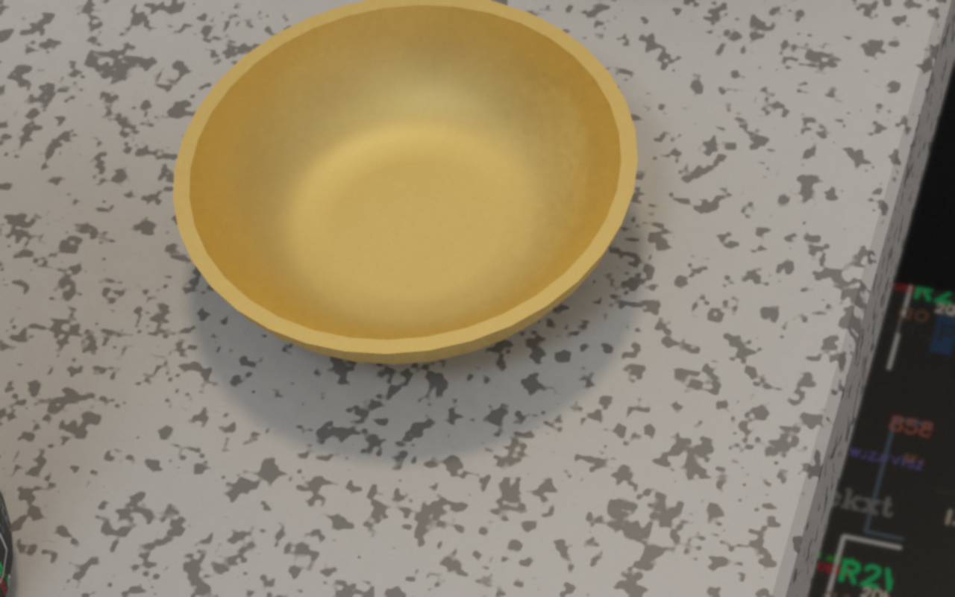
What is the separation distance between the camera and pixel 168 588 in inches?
19.45

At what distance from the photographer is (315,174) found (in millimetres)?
542

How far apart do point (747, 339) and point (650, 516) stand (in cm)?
4.1

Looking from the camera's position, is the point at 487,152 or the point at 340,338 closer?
the point at 340,338

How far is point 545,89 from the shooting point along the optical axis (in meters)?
0.54

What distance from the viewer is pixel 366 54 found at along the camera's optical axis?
0.55 metres

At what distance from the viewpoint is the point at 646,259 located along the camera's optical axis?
0.53 m

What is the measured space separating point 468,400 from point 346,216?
0.05m

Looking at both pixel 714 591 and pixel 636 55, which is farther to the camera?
pixel 636 55

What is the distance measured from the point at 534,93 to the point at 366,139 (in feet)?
0.11

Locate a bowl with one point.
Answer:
[406,177]

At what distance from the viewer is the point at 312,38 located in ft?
1.78

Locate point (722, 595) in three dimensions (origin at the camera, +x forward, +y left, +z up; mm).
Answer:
(483, -42, -51)

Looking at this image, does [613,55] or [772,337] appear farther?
[613,55]

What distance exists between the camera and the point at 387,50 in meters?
0.55

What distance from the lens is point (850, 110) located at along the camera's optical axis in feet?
1.79

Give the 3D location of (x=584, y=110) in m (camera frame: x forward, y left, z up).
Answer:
(0.531, -0.020, 0.035)
